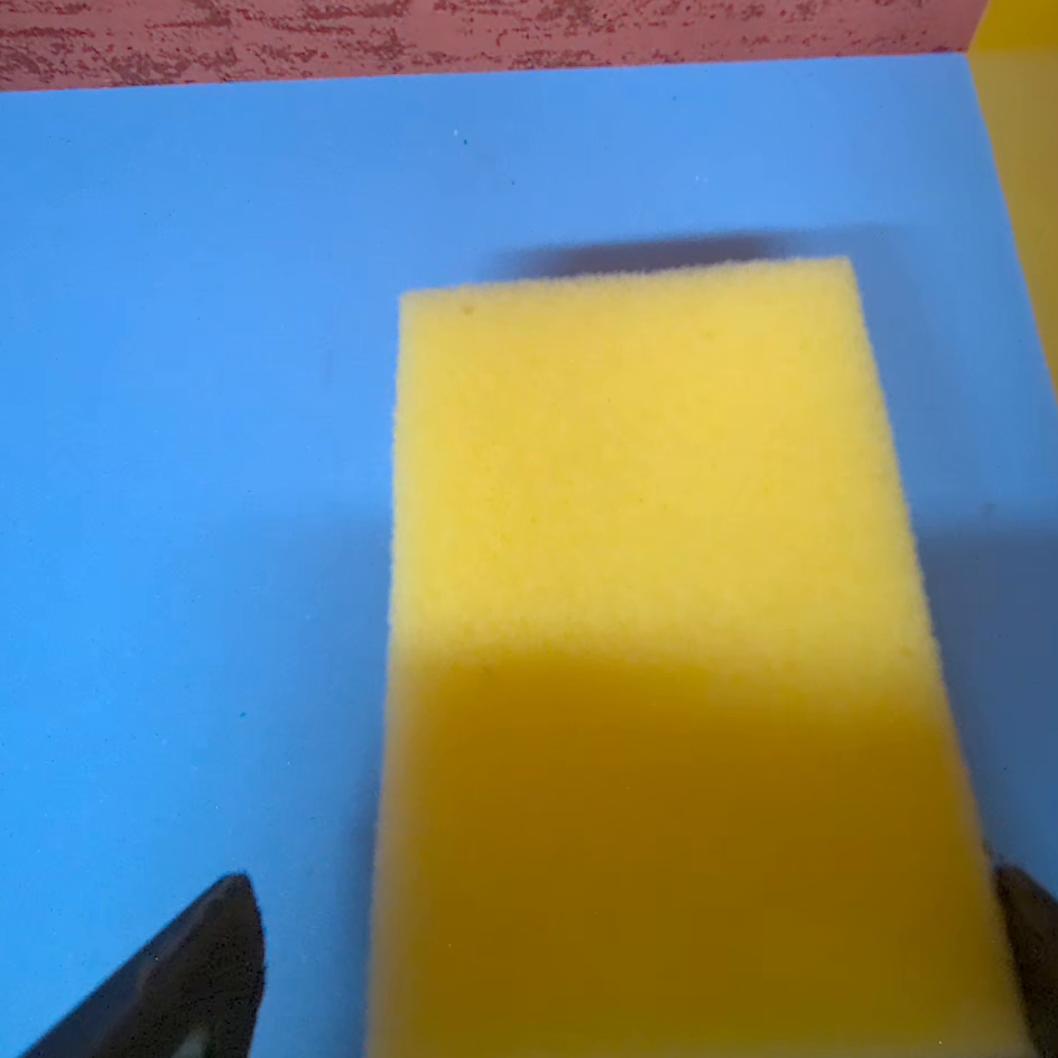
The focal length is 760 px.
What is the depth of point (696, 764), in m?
0.09
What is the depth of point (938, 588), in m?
0.13
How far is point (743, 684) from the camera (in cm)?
9.4
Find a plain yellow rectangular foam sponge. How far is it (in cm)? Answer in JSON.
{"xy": [683, 893], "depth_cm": 8.5}
